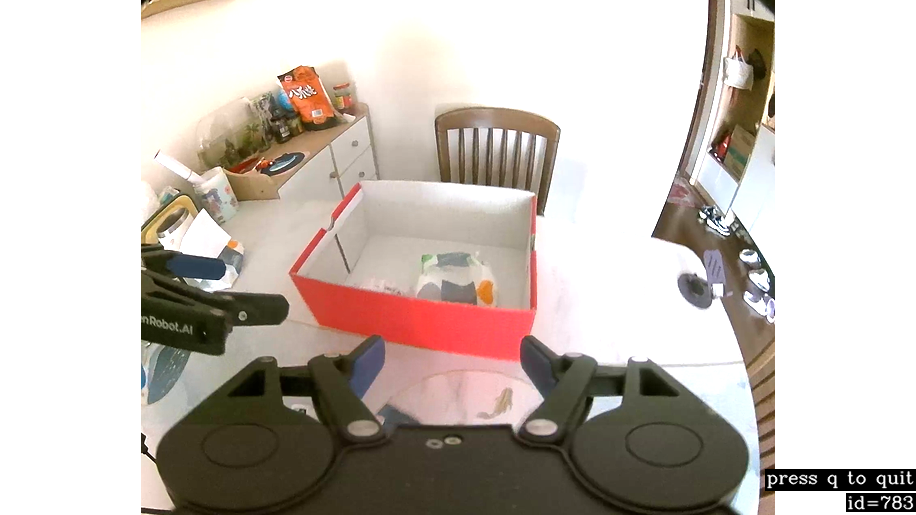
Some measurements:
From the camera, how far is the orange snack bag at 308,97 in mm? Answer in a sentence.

The depth of the orange snack bag at 308,97 is 844 millimeters.

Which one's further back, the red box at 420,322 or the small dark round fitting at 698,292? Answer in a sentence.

Between the small dark round fitting at 698,292 and the red box at 420,322, the one that lies farther from the camera is the small dark round fitting.

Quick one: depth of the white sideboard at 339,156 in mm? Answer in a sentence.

The distance between the lens and the white sideboard at 339,156 is 928 millimeters.

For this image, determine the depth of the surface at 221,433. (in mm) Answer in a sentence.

In camera coordinates, the surface at 221,433 has a depth of 41 millimeters.

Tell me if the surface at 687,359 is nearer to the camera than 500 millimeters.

Yep.

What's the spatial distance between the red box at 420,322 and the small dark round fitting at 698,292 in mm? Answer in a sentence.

distance from the red box at 420,322 to the small dark round fitting at 698,292 is roughly 477 millimeters

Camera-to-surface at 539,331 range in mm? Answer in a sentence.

Looking through the camera, the surface at 539,331 is about 379 millimeters away.

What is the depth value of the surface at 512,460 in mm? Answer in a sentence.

The photo places the surface at 512,460 at a depth of 47 millimeters.

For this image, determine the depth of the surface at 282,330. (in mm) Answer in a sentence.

The surface at 282,330 is at a depth of 381 millimeters.

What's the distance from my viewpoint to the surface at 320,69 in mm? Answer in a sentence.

In camera coordinates, the surface at 320,69 has a depth of 957 millimeters.

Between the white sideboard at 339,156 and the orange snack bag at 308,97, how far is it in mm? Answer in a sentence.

Measured point to point, the orange snack bag at 308,97 and the white sideboard at 339,156 are 253 millimeters apart.

